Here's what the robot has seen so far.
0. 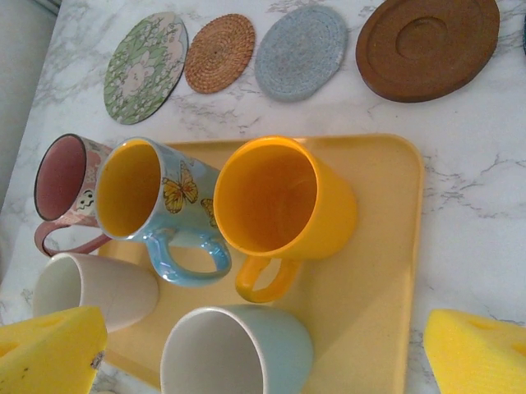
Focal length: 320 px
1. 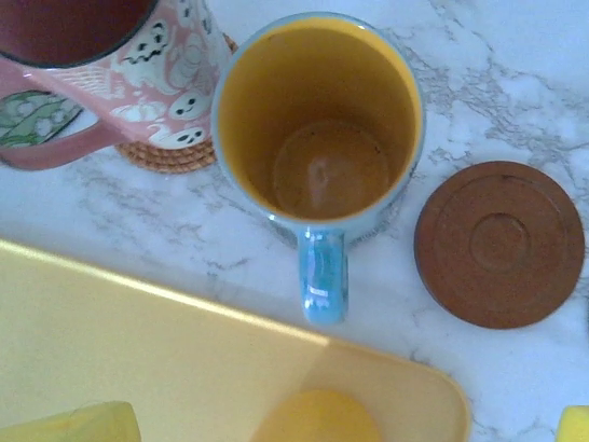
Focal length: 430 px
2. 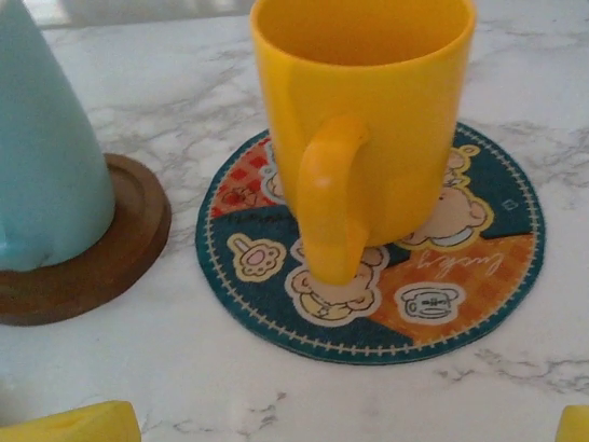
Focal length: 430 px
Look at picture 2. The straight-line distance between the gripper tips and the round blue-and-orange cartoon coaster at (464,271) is 12.6 cm.
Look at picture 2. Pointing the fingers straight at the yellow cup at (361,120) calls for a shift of 0.4 cm to the right and 5.6 cm up.
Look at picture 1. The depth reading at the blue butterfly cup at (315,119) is 26.3 cm.
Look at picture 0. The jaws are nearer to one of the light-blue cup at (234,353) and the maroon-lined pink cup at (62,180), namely the light-blue cup.
